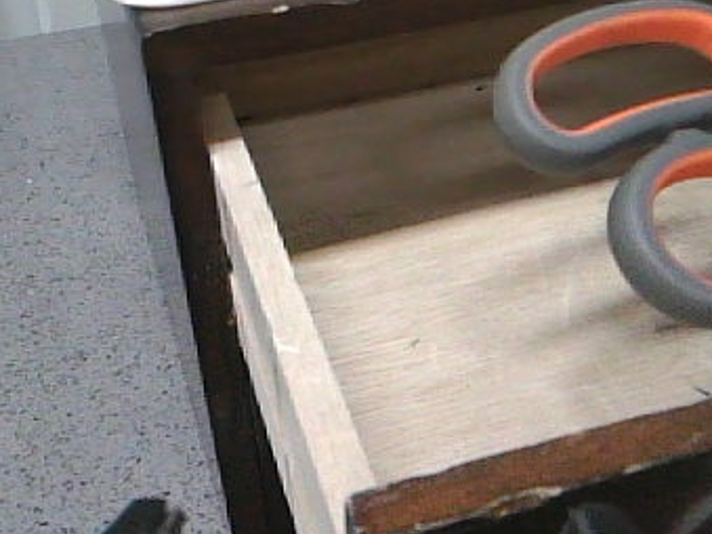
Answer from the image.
z offset pixel (160, 423) from pixel (490, 286):
13.2 cm
z offset pixel (383, 219) from pixel (261, 324):
9.5 cm
z offset pixel (673, 34) from pixel (271, 312):
5.3 cm
pixel (490, 286) to pixel (160, 423) straight line:
18.8 cm
pixel (452, 11) z-depth:
25.0 cm
Euclidean distance pixel (261, 324) to pixel (271, 312):
1.4 cm
